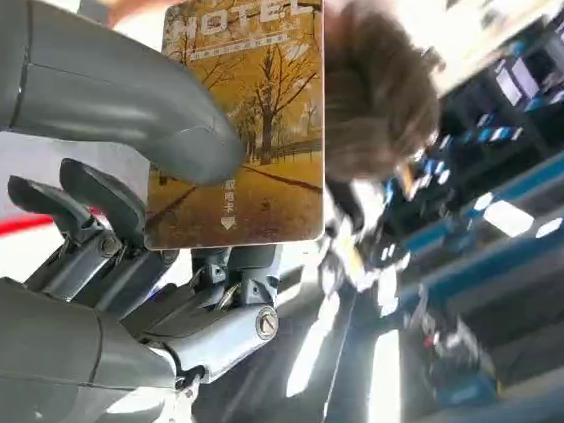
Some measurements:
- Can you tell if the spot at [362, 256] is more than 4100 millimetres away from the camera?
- no
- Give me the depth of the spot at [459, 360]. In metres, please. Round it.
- about 2.16 metres
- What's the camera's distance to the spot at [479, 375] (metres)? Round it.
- about 2.19 metres
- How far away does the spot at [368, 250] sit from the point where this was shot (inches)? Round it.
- about 87 inches
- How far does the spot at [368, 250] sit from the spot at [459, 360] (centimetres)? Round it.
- about 68 centimetres
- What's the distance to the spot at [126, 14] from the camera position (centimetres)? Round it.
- about 62 centimetres
